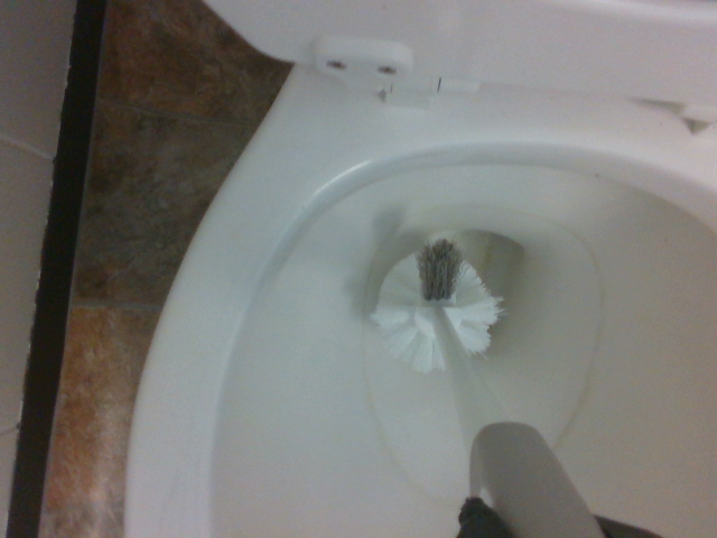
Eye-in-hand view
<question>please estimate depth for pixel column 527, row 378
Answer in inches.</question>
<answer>20.0in</answer>
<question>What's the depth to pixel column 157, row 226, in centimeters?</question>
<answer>64.4cm</answer>
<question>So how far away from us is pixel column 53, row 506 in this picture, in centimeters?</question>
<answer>63.2cm</answer>
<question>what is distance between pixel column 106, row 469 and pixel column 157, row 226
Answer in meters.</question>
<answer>0.230m</answer>
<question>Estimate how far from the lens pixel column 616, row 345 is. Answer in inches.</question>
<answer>17.9in</answer>
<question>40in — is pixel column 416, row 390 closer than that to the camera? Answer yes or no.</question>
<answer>yes</answer>
